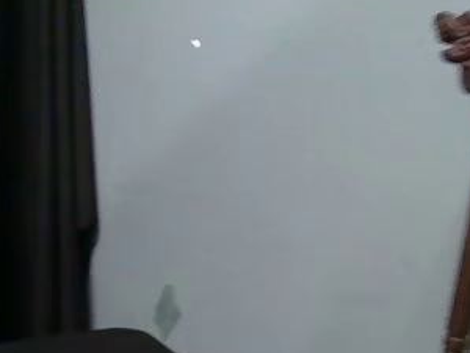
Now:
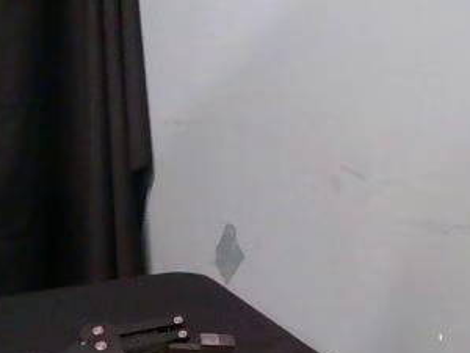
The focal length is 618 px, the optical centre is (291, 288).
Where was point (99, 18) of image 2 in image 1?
[52, 90]
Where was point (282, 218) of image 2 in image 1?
[215, 283]
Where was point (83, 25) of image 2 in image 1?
[36, 96]
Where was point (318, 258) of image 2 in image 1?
[247, 320]
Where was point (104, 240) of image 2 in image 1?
[49, 296]
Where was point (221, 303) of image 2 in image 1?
out of view
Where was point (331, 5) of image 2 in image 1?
[259, 99]
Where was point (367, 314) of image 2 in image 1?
out of view
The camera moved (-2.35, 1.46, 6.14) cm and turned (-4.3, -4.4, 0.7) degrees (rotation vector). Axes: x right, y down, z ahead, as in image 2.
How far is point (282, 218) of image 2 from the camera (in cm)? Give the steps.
In image 1: (215, 283)
Lens distortion: small
Corrected for the turn = (215, 283) rotated by (4.3, 4.4, -0.7) degrees = (262, 237)
Disparity in x = 262 - 282 = -20 px
Pixels from centre = 262 - 291 = -29 px
Depth = (focal length * move right - pixels from centre * move ahead) / disparity = (618 * (-2.35) - (-29) * 6.14) / (-20) = (-1452.3 - (-178.06)) / (-20) = -1274.24 / (-20) = 63.7 cm
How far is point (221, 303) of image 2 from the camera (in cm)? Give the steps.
In image 1: out of view, so can't triangulate
Depth by eye ≈ 65.9 cm
